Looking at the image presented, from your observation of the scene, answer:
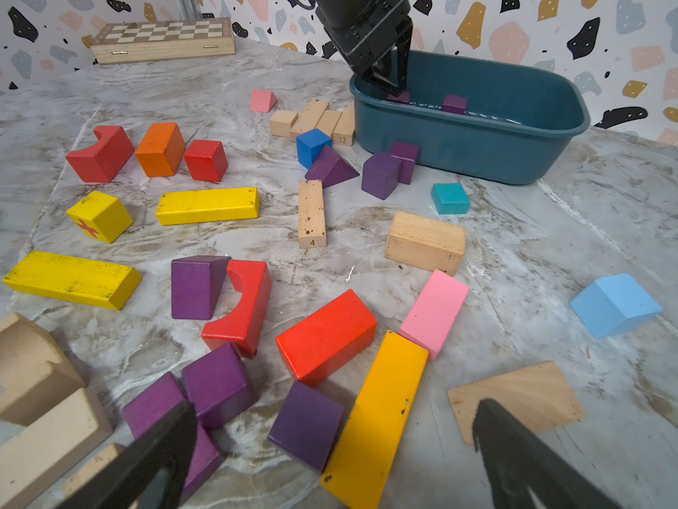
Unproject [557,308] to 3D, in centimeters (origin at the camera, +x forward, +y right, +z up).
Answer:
(22.4, 17.0, -3.9)

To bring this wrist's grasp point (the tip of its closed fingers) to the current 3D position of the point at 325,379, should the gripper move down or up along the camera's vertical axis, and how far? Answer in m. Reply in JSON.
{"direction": "down", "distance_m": 0.026}

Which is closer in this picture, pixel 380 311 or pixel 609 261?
pixel 380 311

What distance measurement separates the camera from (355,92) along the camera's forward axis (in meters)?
0.305

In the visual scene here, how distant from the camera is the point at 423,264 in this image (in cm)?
23.8

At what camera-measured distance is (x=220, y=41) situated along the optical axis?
0.528 metres

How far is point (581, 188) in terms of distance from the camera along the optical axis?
0.316m

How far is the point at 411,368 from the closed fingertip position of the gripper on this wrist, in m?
0.095

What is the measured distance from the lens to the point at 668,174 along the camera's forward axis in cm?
33.5

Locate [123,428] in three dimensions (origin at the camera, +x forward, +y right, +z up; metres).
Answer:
(0.170, -0.128, -0.096)

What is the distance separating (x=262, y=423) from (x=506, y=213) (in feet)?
0.913

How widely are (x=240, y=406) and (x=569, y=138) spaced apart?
1.140 feet

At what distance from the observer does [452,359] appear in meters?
0.197

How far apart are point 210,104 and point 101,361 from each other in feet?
1.186

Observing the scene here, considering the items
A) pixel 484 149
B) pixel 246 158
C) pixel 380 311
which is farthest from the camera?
pixel 246 158

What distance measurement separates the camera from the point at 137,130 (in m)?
0.374

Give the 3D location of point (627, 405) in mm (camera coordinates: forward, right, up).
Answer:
(182, 182, -89)

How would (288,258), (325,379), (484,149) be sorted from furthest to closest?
(484,149), (288,258), (325,379)

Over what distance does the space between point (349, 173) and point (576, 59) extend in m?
0.384

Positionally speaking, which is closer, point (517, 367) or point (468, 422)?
point (468, 422)

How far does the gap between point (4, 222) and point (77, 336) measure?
0.555 ft

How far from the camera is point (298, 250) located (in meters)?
0.256

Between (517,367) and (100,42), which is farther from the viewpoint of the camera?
(100,42)

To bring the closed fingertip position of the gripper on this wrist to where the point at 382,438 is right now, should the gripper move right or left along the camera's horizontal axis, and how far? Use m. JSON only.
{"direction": "right", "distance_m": 0.024}

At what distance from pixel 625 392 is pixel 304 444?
20.7cm

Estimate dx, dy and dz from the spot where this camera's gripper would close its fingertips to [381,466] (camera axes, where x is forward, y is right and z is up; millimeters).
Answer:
(52, 22, -52)

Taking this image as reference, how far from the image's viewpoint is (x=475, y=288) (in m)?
0.234
